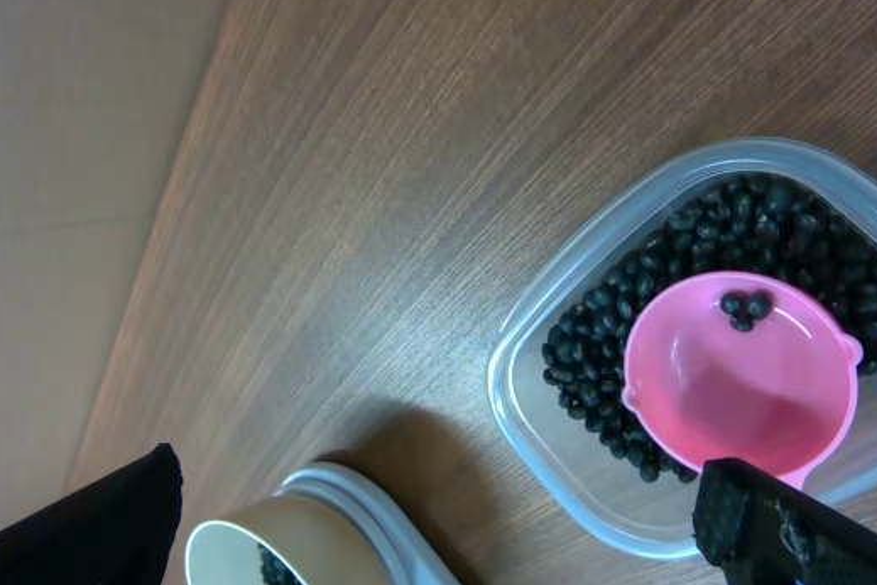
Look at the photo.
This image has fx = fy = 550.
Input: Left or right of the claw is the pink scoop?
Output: right
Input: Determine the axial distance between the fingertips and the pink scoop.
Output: ~10.5 cm
